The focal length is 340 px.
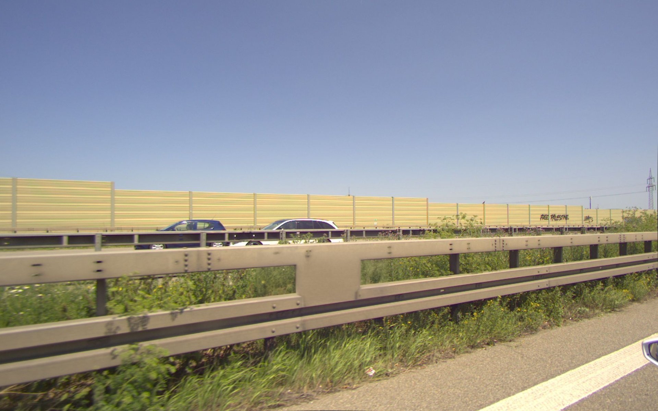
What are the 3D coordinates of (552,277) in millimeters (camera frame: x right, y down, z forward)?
(3325, 1010, 5073)

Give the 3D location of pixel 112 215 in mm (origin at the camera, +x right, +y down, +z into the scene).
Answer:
(-14930, 516, 23045)

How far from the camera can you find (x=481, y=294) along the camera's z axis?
422 centimetres

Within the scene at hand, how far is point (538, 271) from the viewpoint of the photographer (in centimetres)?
482

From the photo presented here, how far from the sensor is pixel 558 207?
52.7m

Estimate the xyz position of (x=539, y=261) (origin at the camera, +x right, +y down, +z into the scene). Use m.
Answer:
(3.76, 0.94, 6.10)

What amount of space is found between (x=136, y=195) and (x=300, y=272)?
23.4m

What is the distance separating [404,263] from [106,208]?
24250 millimetres

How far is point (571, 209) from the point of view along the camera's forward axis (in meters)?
54.7

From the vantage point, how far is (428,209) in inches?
1517

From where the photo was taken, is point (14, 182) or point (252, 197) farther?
point (252, 197)

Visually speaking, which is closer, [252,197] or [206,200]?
[206,200]

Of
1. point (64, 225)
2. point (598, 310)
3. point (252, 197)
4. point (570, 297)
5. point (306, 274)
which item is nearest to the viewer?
point (306, 274)

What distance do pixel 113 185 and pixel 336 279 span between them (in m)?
23.9

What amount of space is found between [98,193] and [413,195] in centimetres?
2893

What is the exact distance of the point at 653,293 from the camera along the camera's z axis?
6366 millimetres

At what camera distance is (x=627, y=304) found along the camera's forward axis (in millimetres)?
5593

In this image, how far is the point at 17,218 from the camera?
20.6m

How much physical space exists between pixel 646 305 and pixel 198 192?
2570 centimetres

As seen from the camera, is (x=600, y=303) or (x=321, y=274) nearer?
(x=321, y=274)

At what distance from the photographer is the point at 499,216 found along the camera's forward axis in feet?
148

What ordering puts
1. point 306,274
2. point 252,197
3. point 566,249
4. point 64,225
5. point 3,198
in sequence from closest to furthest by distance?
point 306,274, point 566,249, point 64,225, point 3,198, point 252,197

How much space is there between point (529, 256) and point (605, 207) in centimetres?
7117
